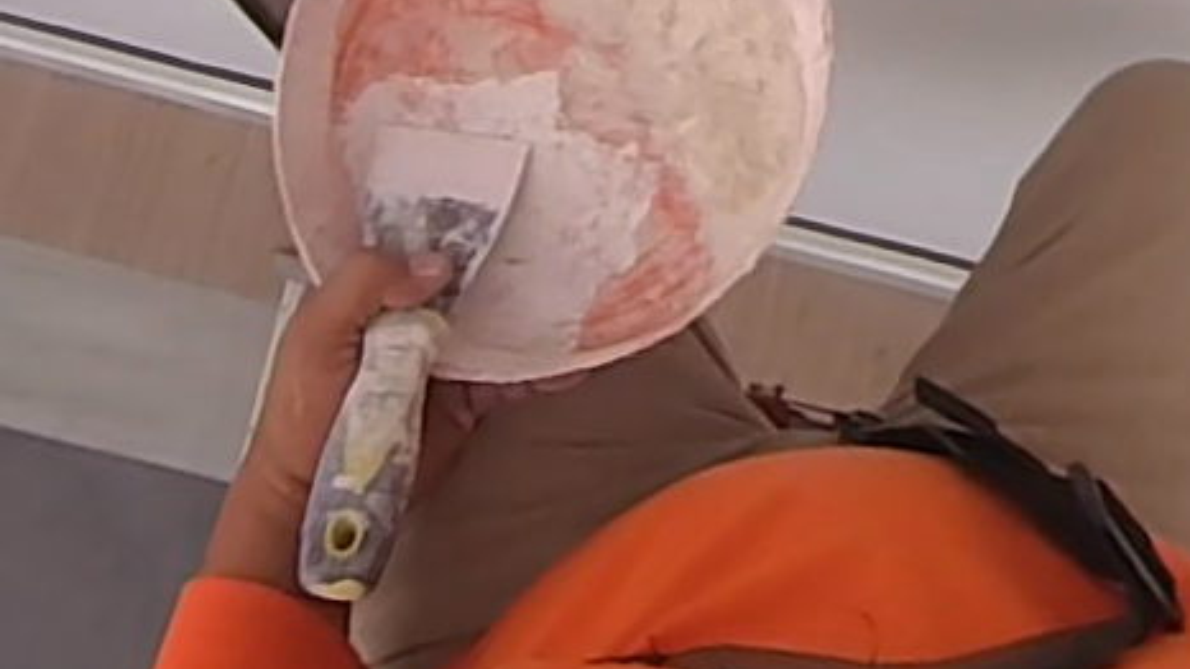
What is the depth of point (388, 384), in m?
0.535
